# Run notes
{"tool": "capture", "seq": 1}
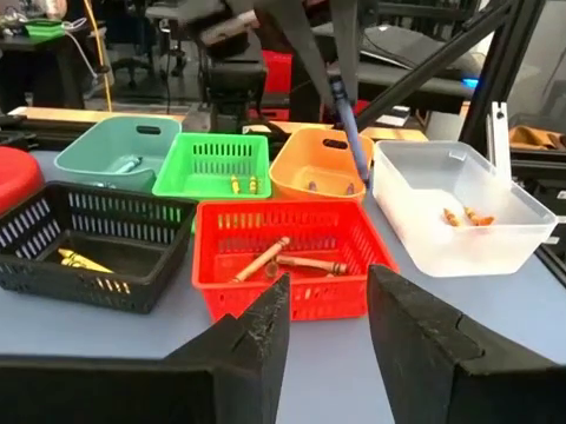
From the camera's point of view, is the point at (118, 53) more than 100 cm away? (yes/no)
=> yes
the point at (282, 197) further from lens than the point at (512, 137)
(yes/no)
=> no
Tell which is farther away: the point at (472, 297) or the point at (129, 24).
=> the point at (129, 24)
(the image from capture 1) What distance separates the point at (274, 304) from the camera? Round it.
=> ~8 cm
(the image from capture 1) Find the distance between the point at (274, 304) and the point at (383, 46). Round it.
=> ~98 cm
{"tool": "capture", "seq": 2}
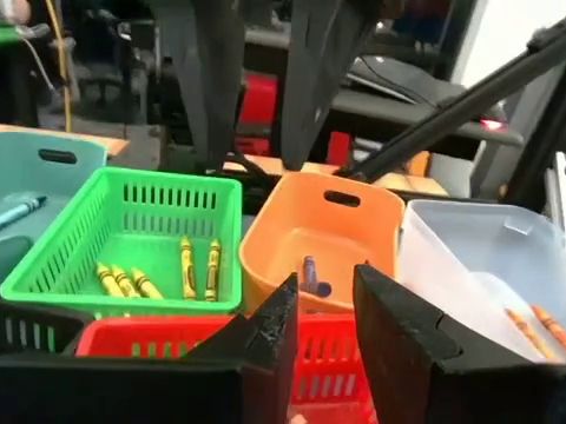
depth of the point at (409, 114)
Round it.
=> ~68 cm
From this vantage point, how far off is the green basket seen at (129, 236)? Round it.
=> ~31 cm
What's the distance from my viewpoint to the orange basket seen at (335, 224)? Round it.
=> ~34 cm
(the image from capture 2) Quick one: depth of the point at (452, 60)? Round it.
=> ~299 cm
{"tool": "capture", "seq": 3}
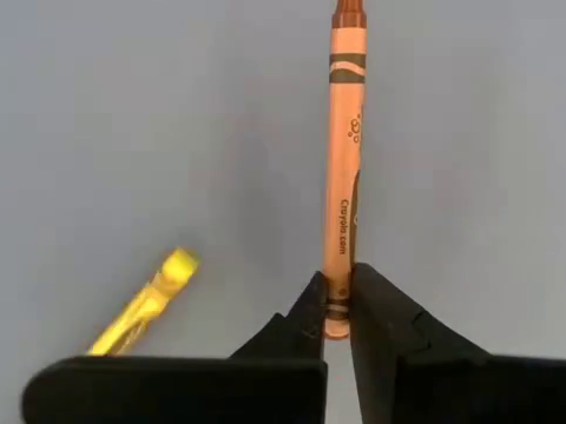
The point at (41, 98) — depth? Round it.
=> ~10 cm
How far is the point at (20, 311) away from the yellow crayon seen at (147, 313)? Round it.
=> ~4 cm
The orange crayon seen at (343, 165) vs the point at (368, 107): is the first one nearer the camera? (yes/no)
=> yes
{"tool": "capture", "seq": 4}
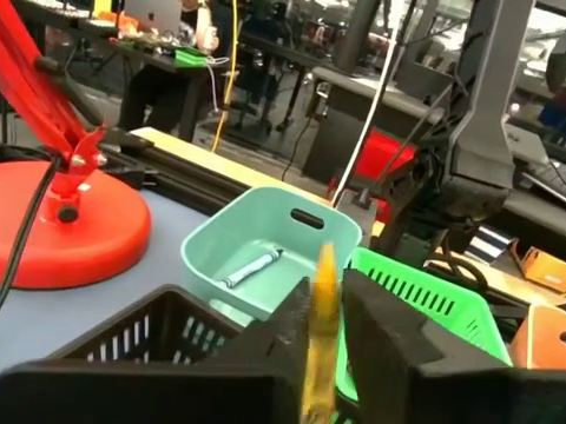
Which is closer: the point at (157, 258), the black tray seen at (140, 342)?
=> the black tray seen at (140, 342)
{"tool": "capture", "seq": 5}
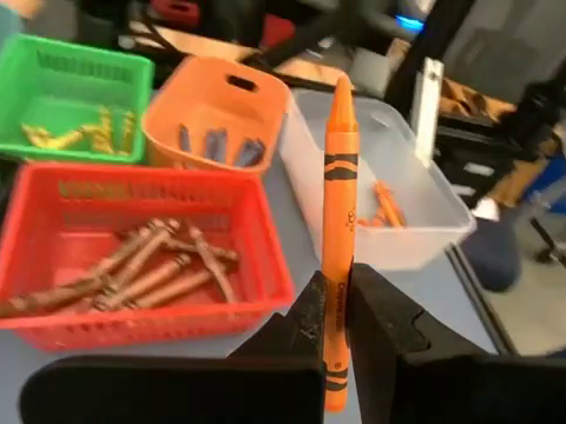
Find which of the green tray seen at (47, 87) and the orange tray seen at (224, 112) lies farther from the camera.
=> the orange tray
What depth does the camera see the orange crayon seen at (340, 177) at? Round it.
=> ~9 cm
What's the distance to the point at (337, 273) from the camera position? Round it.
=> ~9 cm
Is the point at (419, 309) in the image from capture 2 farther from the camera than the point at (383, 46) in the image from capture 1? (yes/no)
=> no
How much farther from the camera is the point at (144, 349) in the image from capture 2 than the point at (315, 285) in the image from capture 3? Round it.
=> 9 cm
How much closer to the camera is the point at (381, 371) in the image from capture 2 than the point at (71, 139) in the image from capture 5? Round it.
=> 23 cm
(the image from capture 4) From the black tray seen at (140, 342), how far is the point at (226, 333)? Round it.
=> ~5 cm
